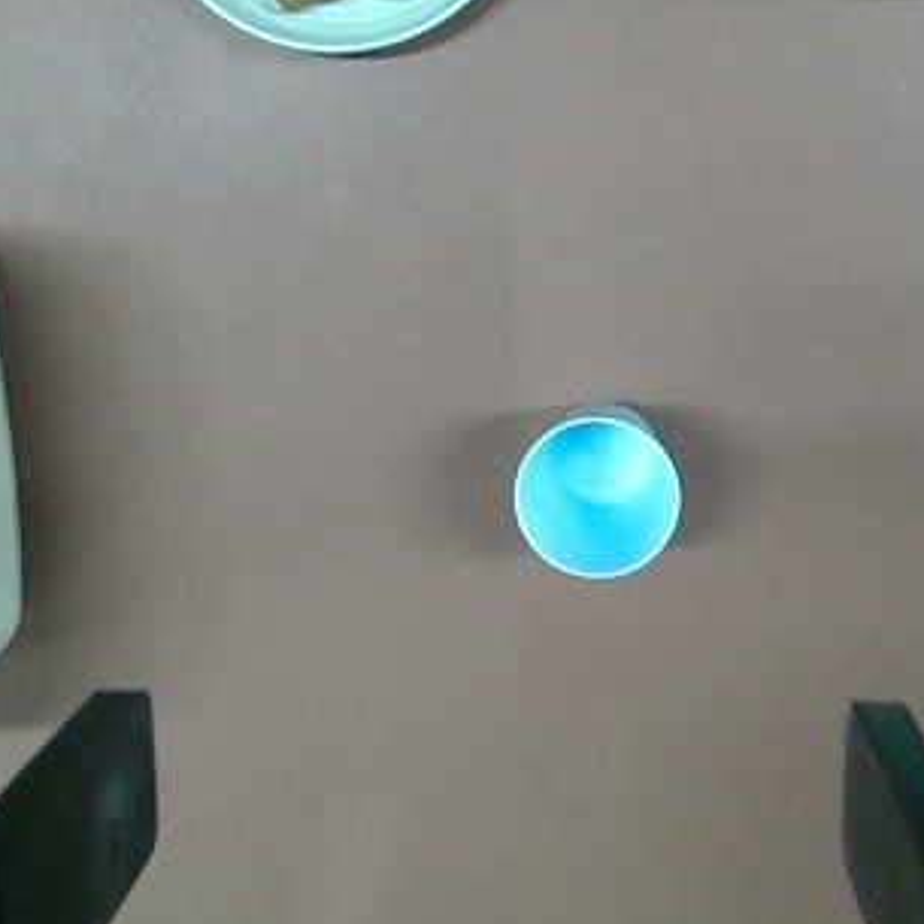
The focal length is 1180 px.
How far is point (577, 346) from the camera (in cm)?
61.9
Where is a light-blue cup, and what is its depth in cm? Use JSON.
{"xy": [598, 489], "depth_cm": 61.7}
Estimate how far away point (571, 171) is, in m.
0.606
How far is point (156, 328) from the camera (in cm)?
62.2
